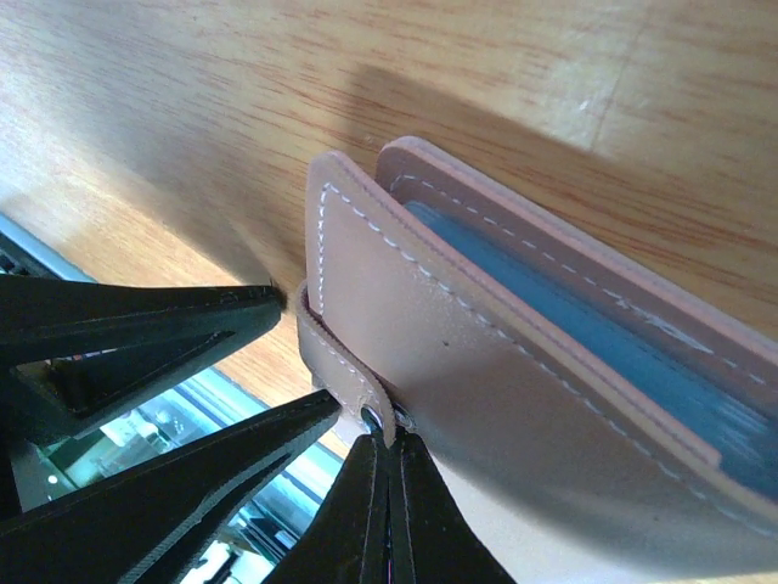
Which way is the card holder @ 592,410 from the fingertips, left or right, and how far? 0.9 inches to the right.
